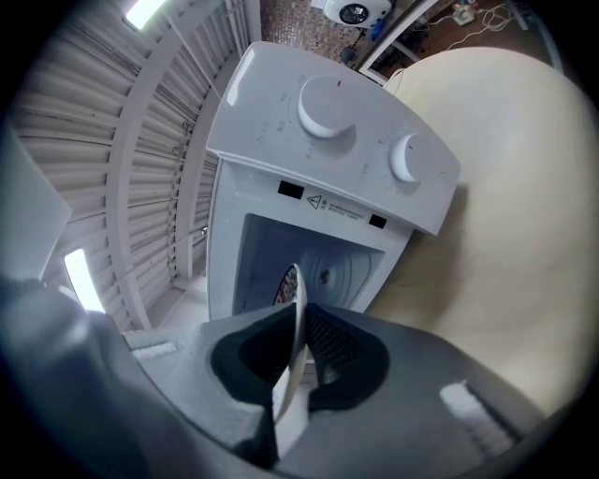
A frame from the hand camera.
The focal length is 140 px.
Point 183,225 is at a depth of 227 centimeters.
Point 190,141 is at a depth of 183 centimeters.
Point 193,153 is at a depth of 192 centimeters.
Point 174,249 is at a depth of 233 centimeters.
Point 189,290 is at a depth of 241 centimeters.
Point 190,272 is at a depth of 263 centimeters.
